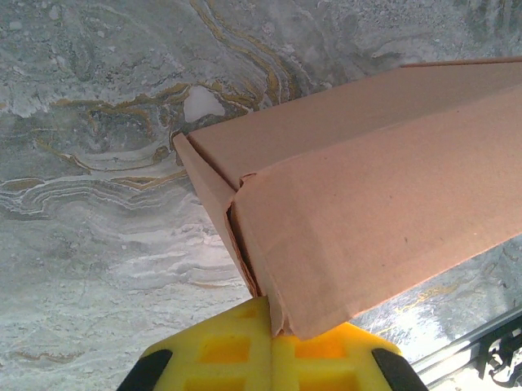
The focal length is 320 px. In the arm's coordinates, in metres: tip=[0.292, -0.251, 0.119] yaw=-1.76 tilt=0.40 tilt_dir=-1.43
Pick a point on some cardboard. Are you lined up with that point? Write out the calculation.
Cardboard: pixel (351, 191)
Where the gripper would land: (202, 204)
Error right in the image: about 0.019 m
Error up in the image: about 0.038 m
Image right, in the arm's axes = (cos(yaw), sin(yaw)) = (cos(-1.76), sin(-1.76)) = (-0.188, -0.982)
Image up, in the arm's axes = (-sin(yaw), cos(yaw)) = (0.982, -0.188)
Move = error right * image right + error up * image up = 0.019 * (-0.188, -0.982) + 0.038 * (0.982, -0.188) = (0.034, -0.026) m
New position = tip + move = (0.292, -0.251) + (0.034, -0.026) = (0.326, -0.277) m
Distance to move = sqrt(0.034^2 + (-0.026)^2) = 0.043 m
Lined up (within 0.02 m)? 0.043 >= 0.02, so no
